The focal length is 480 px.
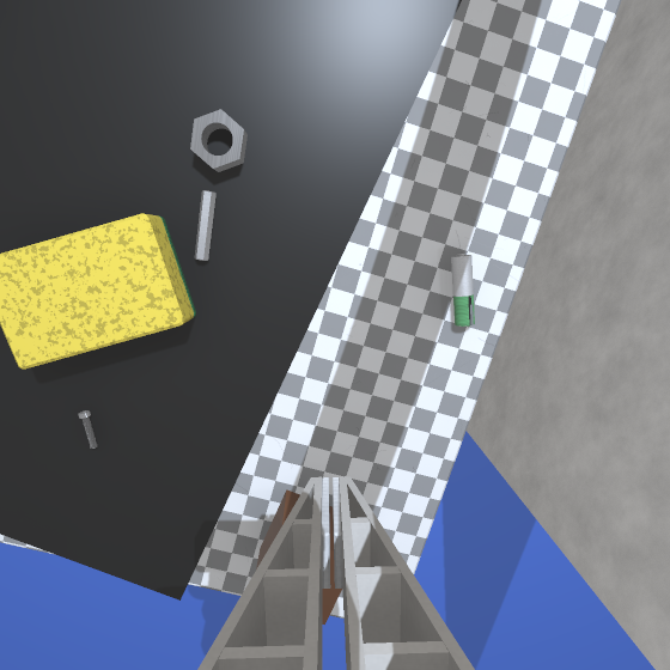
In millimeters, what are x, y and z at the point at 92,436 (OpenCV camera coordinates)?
(-181, 75, 355)

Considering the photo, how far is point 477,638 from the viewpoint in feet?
4.737

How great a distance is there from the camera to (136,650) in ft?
4.610

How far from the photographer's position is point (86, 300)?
11.99 inches

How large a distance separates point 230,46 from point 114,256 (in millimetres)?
157

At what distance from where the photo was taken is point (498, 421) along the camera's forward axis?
0.924 metres

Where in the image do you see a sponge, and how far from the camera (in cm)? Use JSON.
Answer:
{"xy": [91, 290], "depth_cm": 30.3}

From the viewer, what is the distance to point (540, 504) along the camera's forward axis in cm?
72.3

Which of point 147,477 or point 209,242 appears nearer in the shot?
point 209,242

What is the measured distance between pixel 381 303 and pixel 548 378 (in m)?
0.557

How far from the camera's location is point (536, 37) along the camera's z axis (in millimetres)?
319

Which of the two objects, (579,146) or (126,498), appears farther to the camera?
(579,146)

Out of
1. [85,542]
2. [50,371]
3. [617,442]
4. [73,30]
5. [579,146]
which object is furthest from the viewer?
[579,146]

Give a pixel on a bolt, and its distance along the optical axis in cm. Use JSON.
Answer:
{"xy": [87, 427], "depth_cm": 35.3}

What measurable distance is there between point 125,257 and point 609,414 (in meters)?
0.614

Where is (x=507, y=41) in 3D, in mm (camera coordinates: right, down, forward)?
(116, -197, 318)

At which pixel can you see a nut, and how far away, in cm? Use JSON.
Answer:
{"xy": [205, 132], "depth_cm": 31.1}

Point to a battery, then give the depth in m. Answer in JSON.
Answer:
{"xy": [463, 290], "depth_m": 0.336}

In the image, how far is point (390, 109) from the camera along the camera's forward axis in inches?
12.73

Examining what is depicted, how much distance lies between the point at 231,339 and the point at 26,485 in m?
0.197

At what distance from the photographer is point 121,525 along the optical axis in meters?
0.375
